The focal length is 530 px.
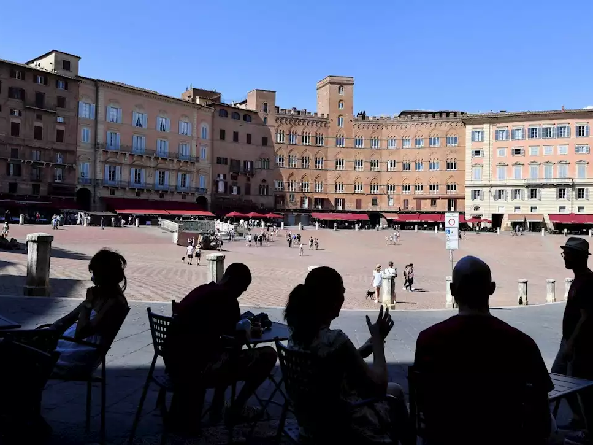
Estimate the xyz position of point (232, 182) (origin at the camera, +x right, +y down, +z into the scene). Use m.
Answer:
(-8.01, -5.00, 67.43)

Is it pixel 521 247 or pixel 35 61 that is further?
pixel 35 61

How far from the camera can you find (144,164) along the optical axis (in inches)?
2337

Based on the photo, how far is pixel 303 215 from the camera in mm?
70304

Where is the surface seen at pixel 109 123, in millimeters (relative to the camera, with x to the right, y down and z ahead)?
(-19444, -10366, 56841)

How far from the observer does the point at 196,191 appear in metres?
63.6

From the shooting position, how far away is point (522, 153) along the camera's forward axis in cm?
6483

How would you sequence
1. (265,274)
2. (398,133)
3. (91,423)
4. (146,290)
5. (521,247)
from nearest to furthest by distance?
1. (91,423)
2. (146,290)
3. (265,274)
4. (521,247)
5. (398,133)

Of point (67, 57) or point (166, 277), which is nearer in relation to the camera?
point (166, 277)

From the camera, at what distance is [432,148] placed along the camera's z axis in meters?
69.8

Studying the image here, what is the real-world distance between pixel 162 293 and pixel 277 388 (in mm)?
11704

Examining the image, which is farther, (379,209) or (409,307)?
(379,209)

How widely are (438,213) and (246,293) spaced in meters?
56.7

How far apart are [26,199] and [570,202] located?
2326 inches

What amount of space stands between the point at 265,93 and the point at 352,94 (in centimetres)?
1190

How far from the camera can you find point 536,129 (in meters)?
64.2

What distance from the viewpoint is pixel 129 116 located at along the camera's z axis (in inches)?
2312

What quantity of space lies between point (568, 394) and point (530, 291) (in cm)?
2271

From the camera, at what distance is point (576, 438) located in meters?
3.91

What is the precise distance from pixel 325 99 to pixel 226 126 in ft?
48.2

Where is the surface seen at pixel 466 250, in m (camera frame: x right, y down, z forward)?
(13.75, 2.22, 42.29)

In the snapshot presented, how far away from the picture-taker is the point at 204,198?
64689 millimetres

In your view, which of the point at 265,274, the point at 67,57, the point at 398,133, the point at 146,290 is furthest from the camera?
the point at 398,133
